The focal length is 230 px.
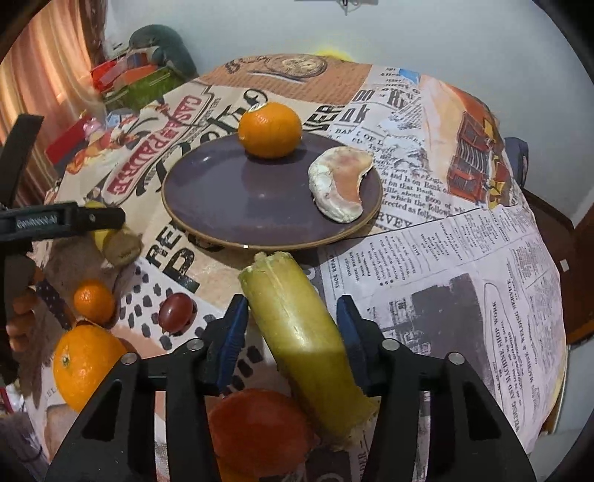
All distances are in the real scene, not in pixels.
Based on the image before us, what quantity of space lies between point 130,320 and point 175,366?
109mm

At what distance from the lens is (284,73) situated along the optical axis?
0.362m

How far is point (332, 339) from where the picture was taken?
0.099 meters

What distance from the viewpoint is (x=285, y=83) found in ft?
1.146

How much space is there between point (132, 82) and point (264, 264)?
1.503 meters

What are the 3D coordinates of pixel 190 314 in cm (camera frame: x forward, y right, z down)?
(13.2, -6.4, 4.4)

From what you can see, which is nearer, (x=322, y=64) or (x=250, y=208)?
(x=250, y=208)

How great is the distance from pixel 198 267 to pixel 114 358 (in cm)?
9.0

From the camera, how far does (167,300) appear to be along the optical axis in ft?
0.421

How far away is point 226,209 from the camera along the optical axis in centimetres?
17.9

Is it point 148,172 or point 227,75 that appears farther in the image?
point 227,75

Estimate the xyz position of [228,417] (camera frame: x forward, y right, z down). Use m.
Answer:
(0.075, -0.026, 0.073)

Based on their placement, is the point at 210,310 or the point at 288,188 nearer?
the point at 210,310

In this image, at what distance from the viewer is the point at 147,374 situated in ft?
0.196

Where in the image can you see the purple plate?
[223,200]

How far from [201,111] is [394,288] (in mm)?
403

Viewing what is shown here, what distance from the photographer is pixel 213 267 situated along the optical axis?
15.7cm

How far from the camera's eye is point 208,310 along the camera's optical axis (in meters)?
0.138
